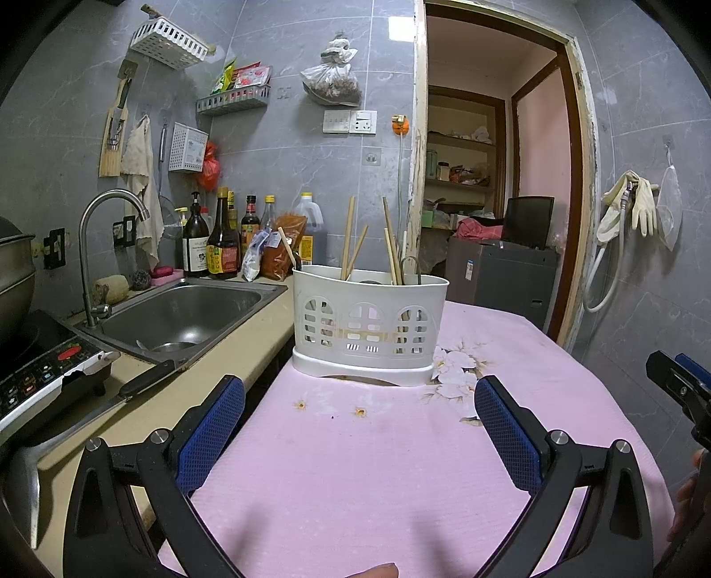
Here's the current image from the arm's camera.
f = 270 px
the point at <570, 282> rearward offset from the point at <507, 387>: 21.4 inches
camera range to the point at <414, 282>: 13.8 inches
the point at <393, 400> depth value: 11.5 inches
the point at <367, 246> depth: 34.0 inches
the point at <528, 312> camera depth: 48.1 inches
